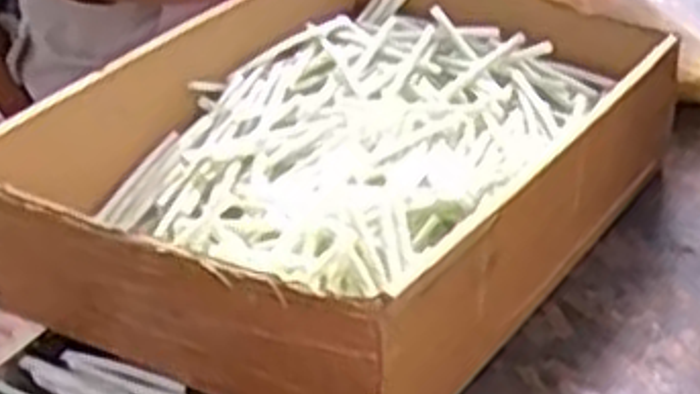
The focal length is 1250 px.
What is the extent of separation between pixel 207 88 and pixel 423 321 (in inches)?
9.86

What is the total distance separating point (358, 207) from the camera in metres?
0.612

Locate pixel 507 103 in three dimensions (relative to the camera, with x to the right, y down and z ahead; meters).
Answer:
(0.089, -0.053, 0.711)

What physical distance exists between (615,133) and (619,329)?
0.104 meters

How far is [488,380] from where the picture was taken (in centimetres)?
59.2

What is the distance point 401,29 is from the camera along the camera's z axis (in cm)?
76.8

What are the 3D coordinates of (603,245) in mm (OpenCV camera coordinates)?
(138, 27, 679)

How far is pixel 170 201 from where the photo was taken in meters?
0.672

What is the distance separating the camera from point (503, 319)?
59.5 centimetres

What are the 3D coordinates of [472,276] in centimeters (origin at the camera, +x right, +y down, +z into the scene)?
(5.3, 3.5, 54.6)

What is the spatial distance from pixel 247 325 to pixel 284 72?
241 millimetres

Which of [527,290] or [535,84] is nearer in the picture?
[527,290]

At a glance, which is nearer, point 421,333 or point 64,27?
point 421,333

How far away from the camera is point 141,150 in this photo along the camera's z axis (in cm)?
69.0

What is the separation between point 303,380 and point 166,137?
0.696 ft

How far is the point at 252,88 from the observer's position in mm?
725

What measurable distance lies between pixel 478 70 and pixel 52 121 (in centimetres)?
24.1

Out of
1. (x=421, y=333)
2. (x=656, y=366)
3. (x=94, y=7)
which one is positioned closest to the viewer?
(x=421, y=333)

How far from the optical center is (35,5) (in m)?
1.094

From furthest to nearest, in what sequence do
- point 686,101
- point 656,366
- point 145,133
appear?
point 686,101, point 145,133, point 656,366

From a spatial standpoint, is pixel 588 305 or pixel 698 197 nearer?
pixel 588 305

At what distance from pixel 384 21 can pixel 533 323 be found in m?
0.242

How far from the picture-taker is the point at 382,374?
1.680 feet
